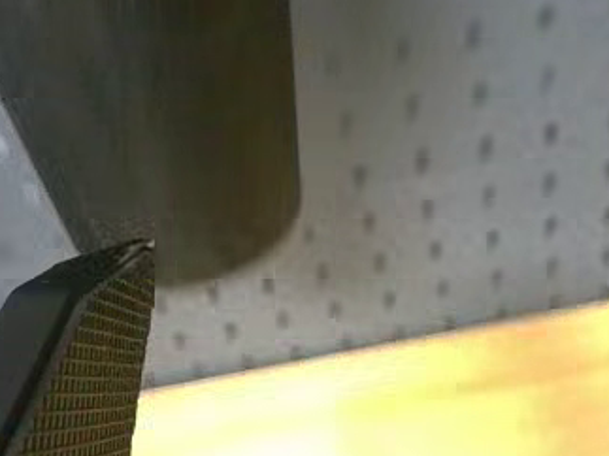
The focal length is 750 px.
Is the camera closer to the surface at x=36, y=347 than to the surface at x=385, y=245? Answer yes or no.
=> yes
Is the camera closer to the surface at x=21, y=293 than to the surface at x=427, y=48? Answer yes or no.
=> yes
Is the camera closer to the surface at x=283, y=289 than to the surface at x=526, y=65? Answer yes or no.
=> no
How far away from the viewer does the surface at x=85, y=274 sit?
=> ~85 millimeters
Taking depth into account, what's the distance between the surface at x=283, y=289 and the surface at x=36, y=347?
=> ~255 millimeters
